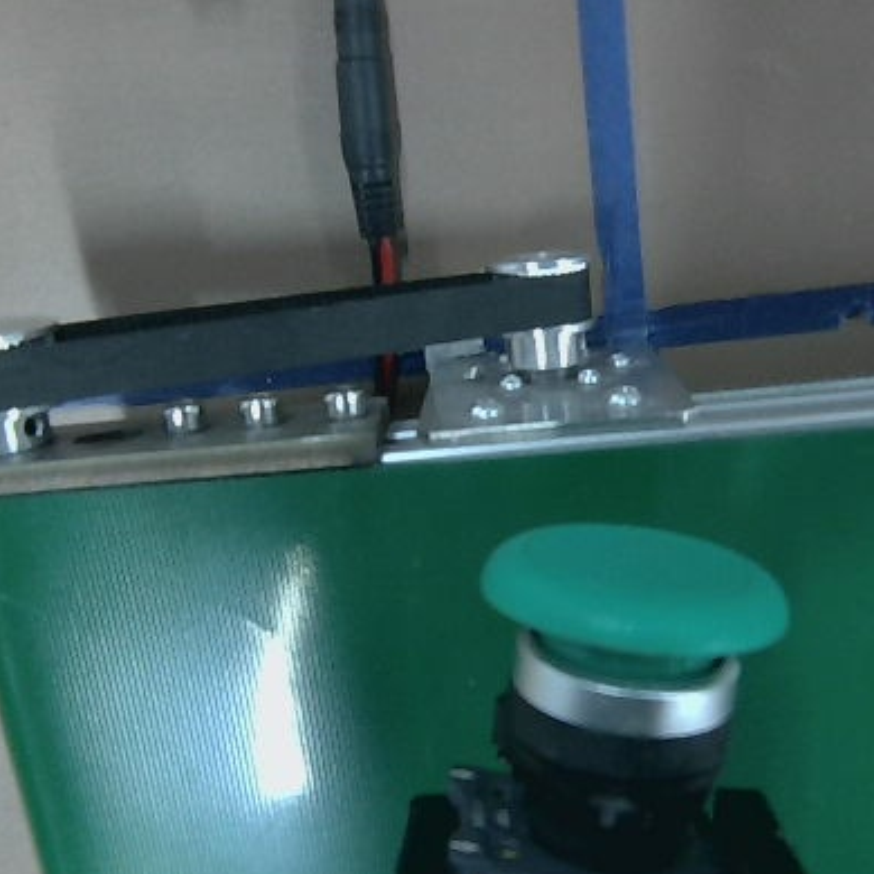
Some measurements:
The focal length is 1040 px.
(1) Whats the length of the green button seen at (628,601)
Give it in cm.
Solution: 3.8 centimeters
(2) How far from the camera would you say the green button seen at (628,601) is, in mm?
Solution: 126 millimeters
